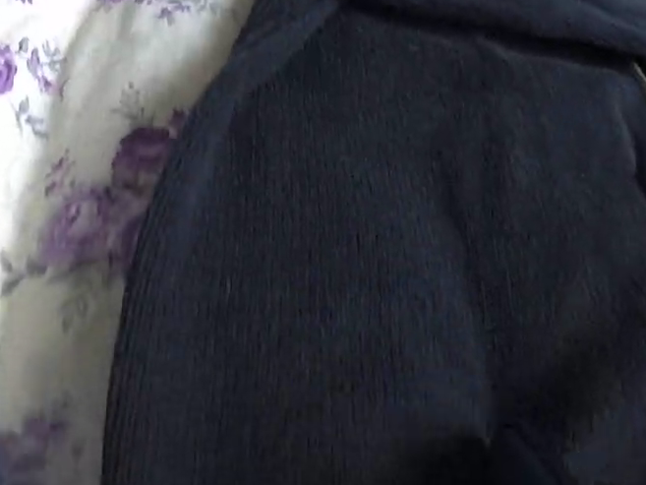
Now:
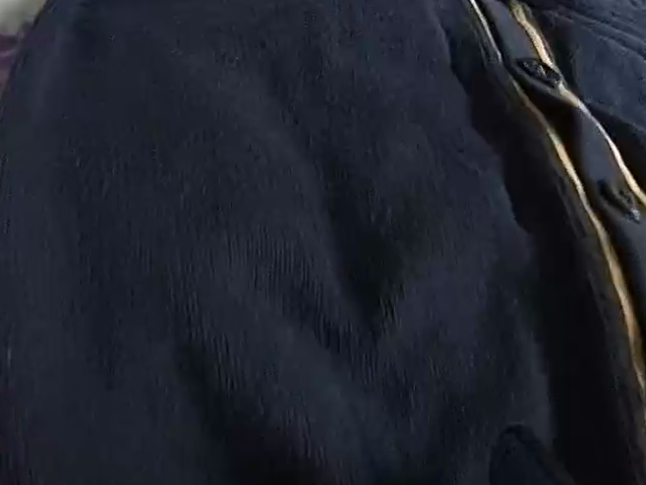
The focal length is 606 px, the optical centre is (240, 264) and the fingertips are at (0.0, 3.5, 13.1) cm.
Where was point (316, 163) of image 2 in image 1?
[485, 315]
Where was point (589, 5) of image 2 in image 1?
out of view
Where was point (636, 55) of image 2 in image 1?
out of view
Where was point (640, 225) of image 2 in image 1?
out of view
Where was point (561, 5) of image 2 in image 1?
out of view
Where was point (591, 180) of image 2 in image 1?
out of view
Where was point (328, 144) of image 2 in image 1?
[502, 288]
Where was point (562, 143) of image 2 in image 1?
out of view
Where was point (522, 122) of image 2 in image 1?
out of view
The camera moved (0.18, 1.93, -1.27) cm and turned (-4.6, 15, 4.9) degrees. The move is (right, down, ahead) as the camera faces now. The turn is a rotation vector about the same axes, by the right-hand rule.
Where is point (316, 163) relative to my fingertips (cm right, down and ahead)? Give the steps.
Match in image 1: (485, 315)
Lens distortion: significant, but it mostly cancels in the depth
Without the rotation = (485, 315) rotated by (4.6, -15, -4.9) degrees = (315, 251)
Parallax in y = 251 - 163 = 88 px
Pixels from centre = 251 - 264 = -13 px
Depth = (focal length * move down - pixels from centre * move ahead) / parallax = (606 * 1.93 - (-13) * (-1.27)) / 88 = (1169.58 - 16.51) / 88 = 1153.07 / 88 = 13.1 cm
Right of the camera = (x - centre x) * depth / focal length = (316 - 240) * 13.1 / 606 = 1.6 cm
Down from the camera = (y - centre y) * depth / focal length = (163 - 264) * 13.1 / 606 = -2.2 cm
Offset = (right, down, depth) - fingertips = (1.6, -2.2, 13.1) - (0.0, 3.5, 13.1) = (1.6, -5.7, 0.0) cm
Between the fingers? no
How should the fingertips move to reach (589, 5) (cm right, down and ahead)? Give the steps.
Match in image 1: out of view, so can't triangulate
Estimated depth: about 21.3 cm
Right of the camera: about 15.1 cm
Down from the camera: about -11.2 cm
Offset = (right, down, depth) - fingertips = (15.1, -11.2, 21.3) - (0.0, 3.5, 13.1) = (15.1, -14.7, 8.2) cm
Between the fingers? no
